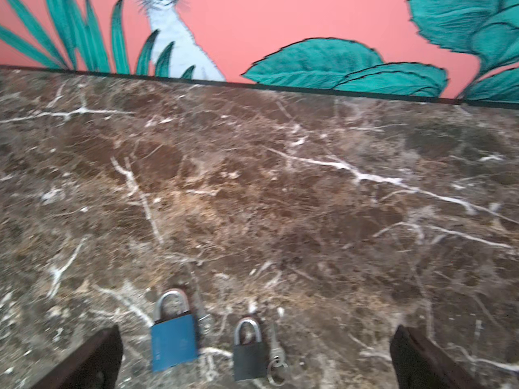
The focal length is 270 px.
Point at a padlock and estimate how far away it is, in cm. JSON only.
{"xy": [175, 349], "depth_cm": 26.6}
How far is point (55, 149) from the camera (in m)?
0.44
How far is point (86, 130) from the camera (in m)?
0.45
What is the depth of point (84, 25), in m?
0.49
